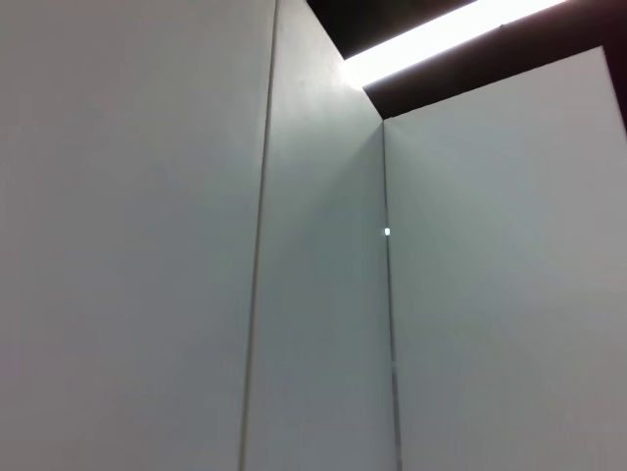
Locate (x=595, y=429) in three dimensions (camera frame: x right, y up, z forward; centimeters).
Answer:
(36.4, -24.2, 76.2)

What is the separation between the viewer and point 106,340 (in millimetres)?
436

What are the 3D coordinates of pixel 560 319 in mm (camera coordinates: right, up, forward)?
(354, -114, 840)

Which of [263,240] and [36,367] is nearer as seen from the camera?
[36,367]

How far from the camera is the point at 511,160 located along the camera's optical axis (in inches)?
38.93

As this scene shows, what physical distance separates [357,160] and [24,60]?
2.144ft

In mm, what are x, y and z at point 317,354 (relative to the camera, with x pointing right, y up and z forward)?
(14, -142, 726)

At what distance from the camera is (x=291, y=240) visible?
726mm

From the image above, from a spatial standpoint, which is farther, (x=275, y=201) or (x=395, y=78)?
(x=395, y=78)

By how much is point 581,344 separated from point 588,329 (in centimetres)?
2.4

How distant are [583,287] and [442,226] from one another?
248 mm

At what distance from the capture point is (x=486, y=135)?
1.038 m

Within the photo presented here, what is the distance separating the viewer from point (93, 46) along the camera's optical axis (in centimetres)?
48.2

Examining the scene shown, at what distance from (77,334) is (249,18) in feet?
1.585

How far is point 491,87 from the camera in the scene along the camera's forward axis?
3.543 feet

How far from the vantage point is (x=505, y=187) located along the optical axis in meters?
0.974

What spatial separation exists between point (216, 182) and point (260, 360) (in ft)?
0.613

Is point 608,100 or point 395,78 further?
point 395,78

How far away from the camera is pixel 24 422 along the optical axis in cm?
36.9

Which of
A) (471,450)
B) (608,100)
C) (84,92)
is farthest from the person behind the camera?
(608,100)

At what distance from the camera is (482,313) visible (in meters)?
0.906

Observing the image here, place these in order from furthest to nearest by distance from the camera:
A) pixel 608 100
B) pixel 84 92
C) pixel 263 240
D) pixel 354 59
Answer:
pixel 354 59 → pixel 608 100 → pixel 263 240 → pixel 84 92

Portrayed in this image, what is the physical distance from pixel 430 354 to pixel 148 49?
615mm
